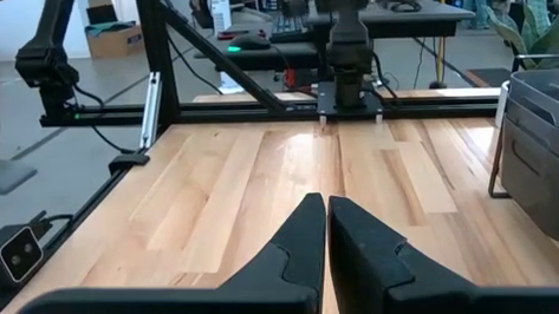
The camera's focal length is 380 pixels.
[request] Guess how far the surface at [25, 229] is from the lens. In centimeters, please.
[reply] 40.1 centimeters
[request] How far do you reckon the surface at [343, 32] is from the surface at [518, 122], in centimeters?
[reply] 37.0 centimeters
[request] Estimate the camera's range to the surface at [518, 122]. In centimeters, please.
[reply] 38.8 centimeters
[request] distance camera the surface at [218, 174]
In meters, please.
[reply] 0.585 meters
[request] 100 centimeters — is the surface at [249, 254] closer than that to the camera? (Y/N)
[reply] Y
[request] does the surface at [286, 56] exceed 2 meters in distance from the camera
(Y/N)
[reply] N
